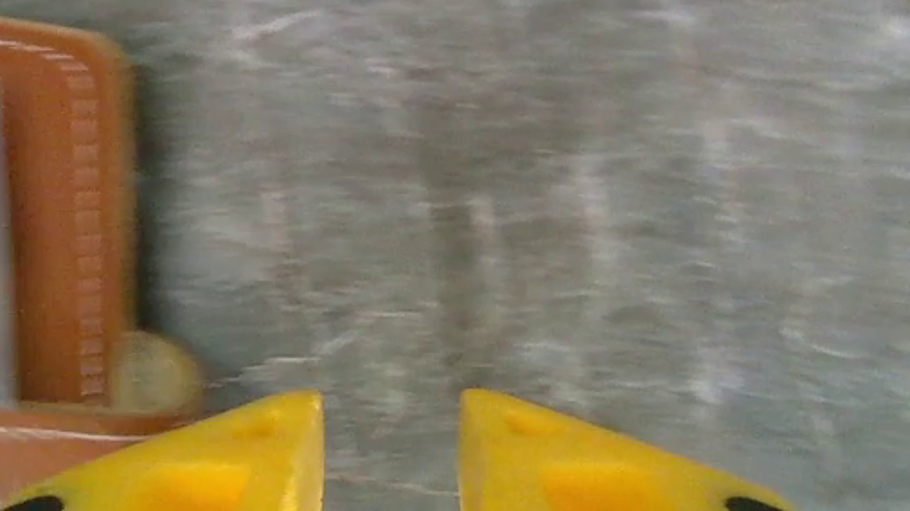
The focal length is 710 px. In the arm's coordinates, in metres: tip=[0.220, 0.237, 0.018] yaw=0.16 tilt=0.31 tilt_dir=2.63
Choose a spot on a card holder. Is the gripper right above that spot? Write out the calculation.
Card holder: pixel (81, 407)
Where the gripper would land: (399, 408)
Gap right in the image ≈ -0.034 m
Gap up in the image ≈ 0.008 m
Image right, in the arm's axes = (cos(yaw), sin(yaw)) = (cos(0.16), sin(0.16)) = (0.987, 0.159)
Image up, in the arm's axes = (-sin(yaw), cos(yaw)) = (-0.159, 0.987)
Move = gap right × image right + gap up × image up = -0.034 × (0.987, 0.159) + 0.008 × (-0.159, 0.987) = (-0.035, 0.002) m
New position = tip + move = (0.220, 0.237) + (-0.035, 0.002) = (0.185, 0.239) m
Distance to move = √((-0.035)² + 0.002²) = 0.035 m
Lined up (within 0.02 m)? 0.035 ≥ 0.02, so no
